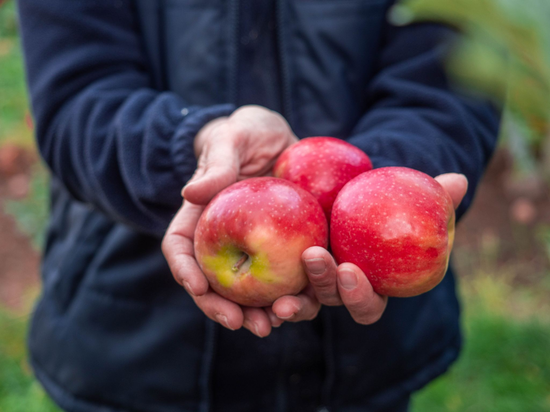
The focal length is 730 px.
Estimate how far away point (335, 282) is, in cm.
41.7
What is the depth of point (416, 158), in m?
0.494
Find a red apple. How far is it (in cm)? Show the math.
Location: (394, 230)
Opposite edges: (357, 177), (434, 285)
Apparent span = √((434 - 357)² + (285 - 177)²) = 133 px
Physical span ≈ 8.0 cm
Distance from the camera = focal length × physical span / apparent span = 730 × 8.0 / 133 = 43.9 cm
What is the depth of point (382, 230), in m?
0.436
